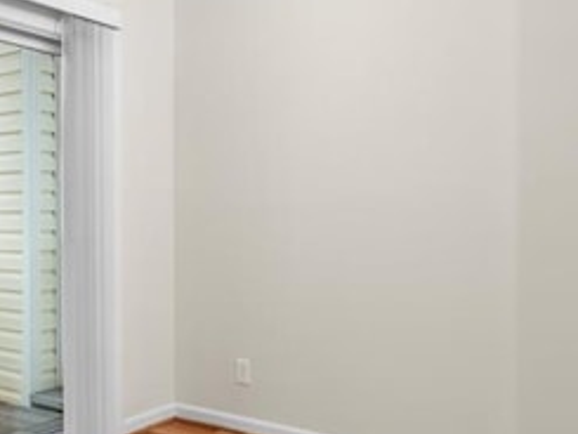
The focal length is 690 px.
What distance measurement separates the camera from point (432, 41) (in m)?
3.21

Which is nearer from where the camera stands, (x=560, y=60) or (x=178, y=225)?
(x=560, y=60)

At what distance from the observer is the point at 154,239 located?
12.7 ft

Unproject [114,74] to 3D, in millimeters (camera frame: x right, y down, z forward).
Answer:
(-912, -737, 3494)

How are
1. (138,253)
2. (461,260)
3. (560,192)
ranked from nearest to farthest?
(560,192), (461,260), (138,253)

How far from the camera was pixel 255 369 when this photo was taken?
12.2ft

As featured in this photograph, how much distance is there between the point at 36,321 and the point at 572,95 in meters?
2.84

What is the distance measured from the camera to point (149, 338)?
150 inches

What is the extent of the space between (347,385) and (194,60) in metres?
1.95

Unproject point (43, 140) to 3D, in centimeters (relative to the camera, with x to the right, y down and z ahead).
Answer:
(-130, -41, 353)

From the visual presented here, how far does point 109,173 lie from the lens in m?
3.41

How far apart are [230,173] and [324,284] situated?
811 mm

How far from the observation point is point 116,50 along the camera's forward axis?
3551 millimetres

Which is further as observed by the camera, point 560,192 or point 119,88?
point 119,88

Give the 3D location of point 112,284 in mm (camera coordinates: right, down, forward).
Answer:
(-905, 340, 3420)

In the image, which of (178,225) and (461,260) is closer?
(461,260)

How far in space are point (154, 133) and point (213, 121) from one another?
34 centimetres

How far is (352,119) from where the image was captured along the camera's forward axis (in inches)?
134

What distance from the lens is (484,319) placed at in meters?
3.11

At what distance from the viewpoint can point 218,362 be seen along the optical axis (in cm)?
383

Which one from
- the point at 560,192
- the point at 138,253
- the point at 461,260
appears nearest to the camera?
the point at 560,192

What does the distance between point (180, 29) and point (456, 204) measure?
188cm

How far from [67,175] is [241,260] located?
3.40ft
